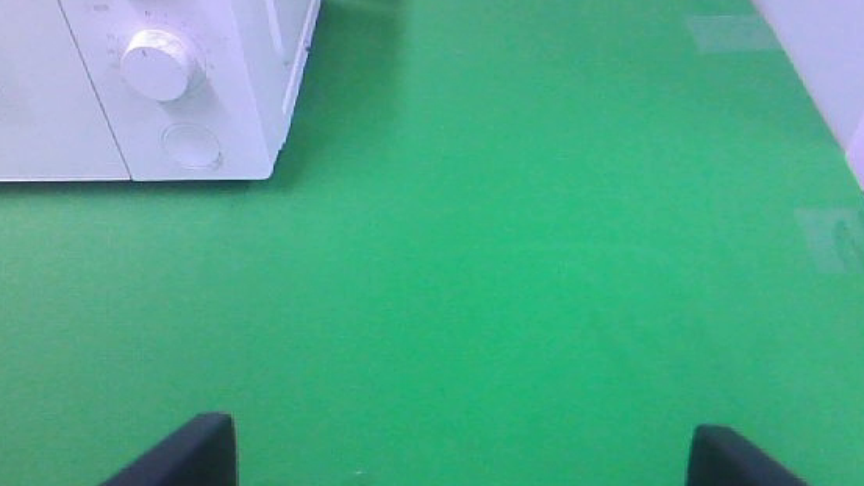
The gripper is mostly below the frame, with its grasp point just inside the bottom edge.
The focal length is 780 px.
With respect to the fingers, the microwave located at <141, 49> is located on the left.
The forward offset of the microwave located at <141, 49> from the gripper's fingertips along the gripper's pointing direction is 13.4 in.
